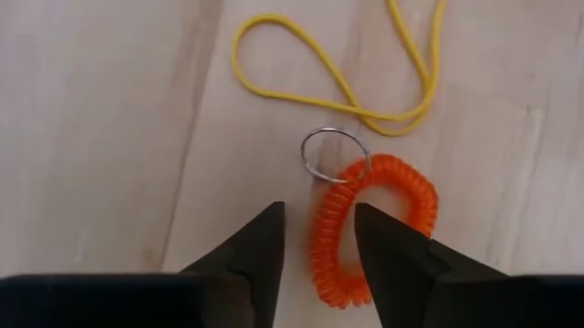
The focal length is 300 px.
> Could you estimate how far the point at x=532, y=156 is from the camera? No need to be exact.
around 12 centimeters
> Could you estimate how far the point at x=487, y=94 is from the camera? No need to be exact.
around 12 centimeters
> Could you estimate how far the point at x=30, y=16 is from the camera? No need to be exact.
around 9 centimeters
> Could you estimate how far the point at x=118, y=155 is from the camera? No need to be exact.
around 10 centimeters
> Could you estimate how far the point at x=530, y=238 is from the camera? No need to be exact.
around 13 centimeters
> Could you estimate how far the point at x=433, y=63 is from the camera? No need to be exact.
around 11 centimeters
